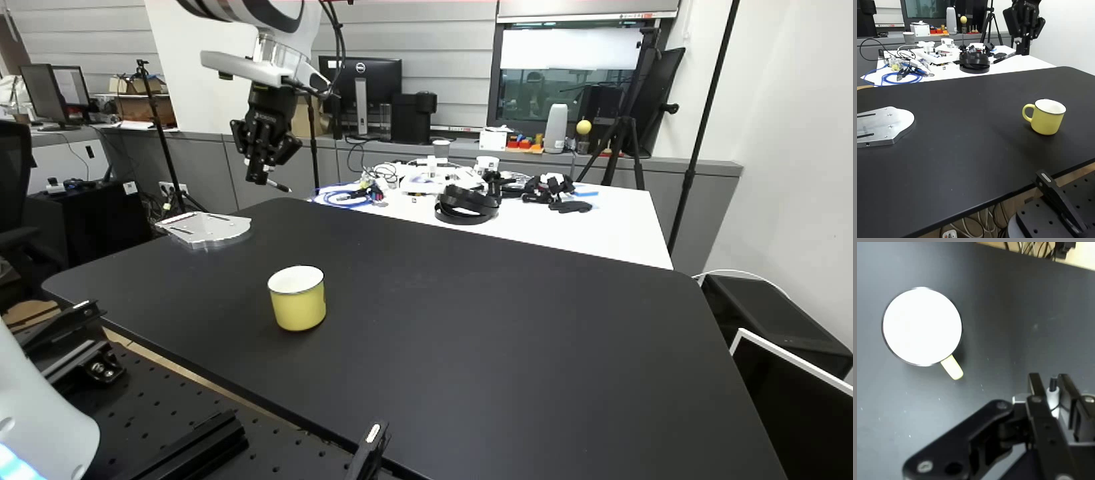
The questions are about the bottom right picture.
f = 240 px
Could you tell me the width of the mug @ <922, 327> in cm? Answer: 9.5 centimetres
Along the viewing direction, how far away is the pen @ <1053, 397> in cm? Answer: 15.9 centimetres
Determine the distance from the mug @ <922, 327> to the pen @ <1053, 397>. (in cm) Answer: 20.8 centimetres
